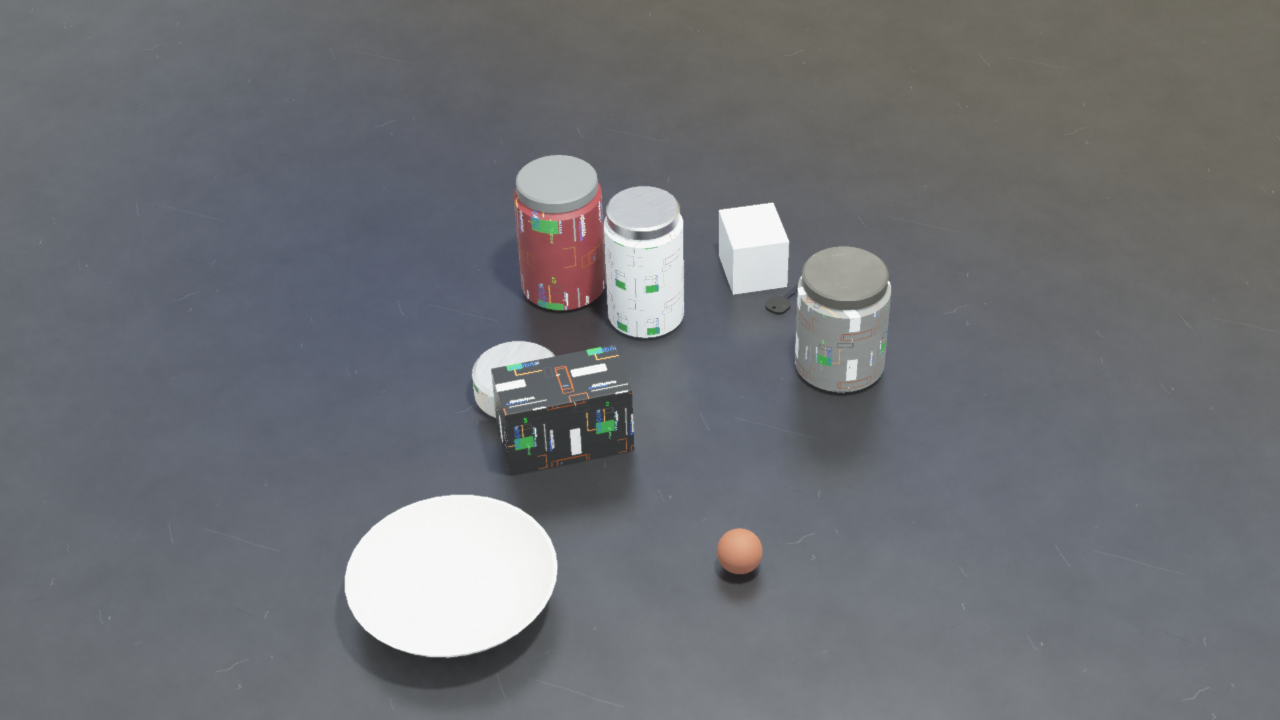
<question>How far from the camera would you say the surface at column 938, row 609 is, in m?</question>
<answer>About 1.5 meters from the camera.</answer>
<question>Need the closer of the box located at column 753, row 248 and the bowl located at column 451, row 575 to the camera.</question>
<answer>The bowl, by the look of it.</answer>
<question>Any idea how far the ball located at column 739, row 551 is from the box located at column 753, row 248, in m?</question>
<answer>Roughly 0.4 meters.</answer>
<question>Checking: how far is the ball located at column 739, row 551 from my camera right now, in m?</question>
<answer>Looks like 1.6 meters.</answer>
